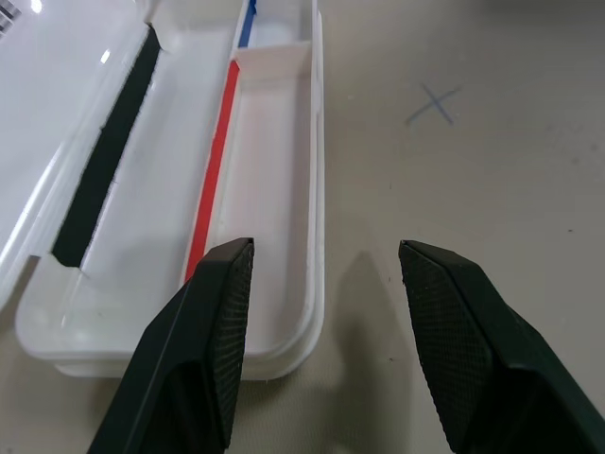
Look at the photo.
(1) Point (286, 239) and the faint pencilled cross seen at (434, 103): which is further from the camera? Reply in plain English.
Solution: Comparing how far point (286, 239) and the faint pencilled cross seen at (434, 103) are from the camera, the farther is the faint pencilled cross seen at (434, 103).
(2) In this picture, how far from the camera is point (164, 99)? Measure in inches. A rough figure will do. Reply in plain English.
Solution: From the look of it, point (164, 99) is 7 in from the camera.
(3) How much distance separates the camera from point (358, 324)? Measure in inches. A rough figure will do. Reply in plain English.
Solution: From where the picture was taken, point (358, 324) is about 4 in away.
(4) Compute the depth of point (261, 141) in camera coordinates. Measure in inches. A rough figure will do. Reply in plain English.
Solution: From the lens, point (261, 141) is about 6 in away.
